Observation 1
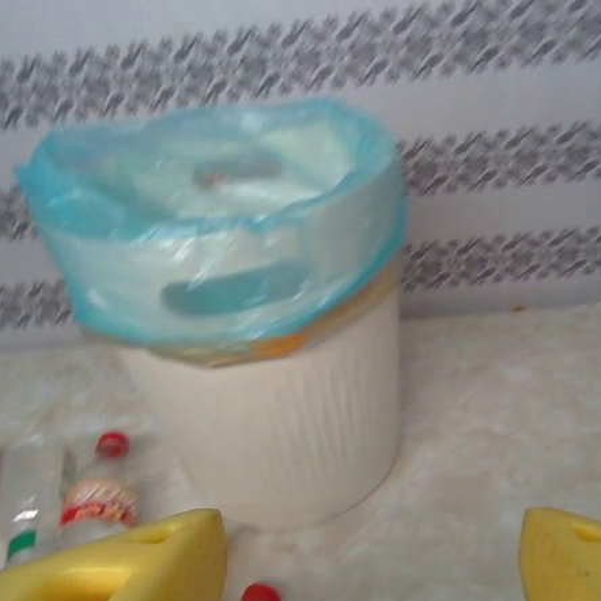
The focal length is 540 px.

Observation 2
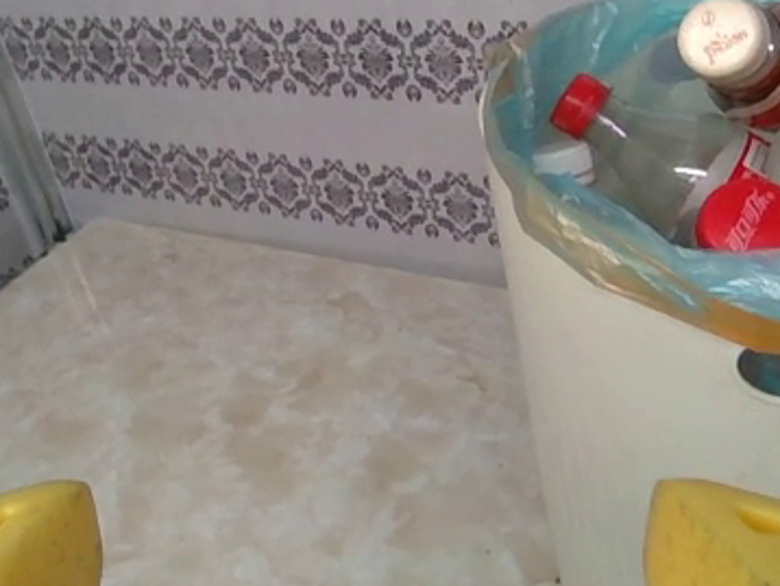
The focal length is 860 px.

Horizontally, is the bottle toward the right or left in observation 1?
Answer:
Left.
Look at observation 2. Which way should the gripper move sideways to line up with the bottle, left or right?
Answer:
Right.
